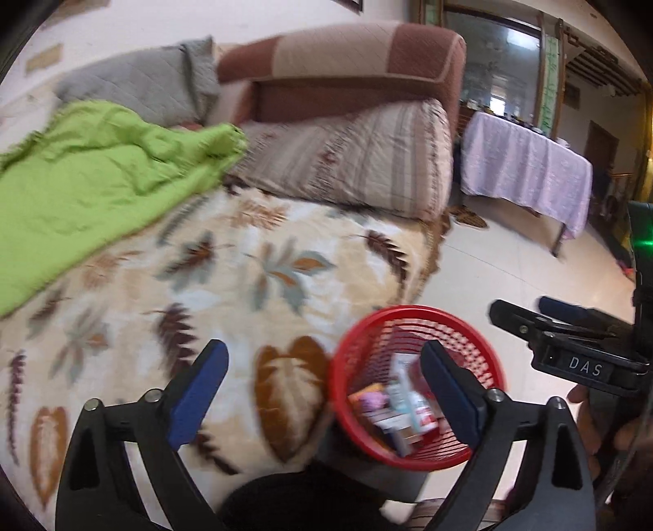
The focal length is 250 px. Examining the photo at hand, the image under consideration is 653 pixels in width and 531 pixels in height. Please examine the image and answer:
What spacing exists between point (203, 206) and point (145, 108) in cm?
51.3

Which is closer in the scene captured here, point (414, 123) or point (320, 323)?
point (320, 323)

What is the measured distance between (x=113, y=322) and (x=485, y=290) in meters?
1.288

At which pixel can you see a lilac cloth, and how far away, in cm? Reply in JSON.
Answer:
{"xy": [526, 167], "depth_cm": 115.8}

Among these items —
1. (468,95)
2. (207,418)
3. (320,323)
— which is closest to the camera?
(207,418)

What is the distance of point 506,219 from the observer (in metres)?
1.622

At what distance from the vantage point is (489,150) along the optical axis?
1.275 meters

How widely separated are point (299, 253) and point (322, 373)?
0.684ft

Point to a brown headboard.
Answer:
[347,53]

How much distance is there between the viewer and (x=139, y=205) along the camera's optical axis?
0.489 m

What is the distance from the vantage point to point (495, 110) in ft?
7.054

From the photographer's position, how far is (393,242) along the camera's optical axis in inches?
17.93

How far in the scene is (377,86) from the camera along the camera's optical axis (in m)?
0.552

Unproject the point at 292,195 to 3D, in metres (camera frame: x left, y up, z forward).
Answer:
(0.081, 0.185, 0.587)

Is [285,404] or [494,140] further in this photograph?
[494,140]

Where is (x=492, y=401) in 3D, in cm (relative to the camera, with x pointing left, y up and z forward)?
(-5.5, -4.2, 6.1)

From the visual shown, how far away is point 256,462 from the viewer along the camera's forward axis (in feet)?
0.594

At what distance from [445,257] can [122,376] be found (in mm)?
1312

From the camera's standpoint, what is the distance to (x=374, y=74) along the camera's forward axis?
0.512 metres
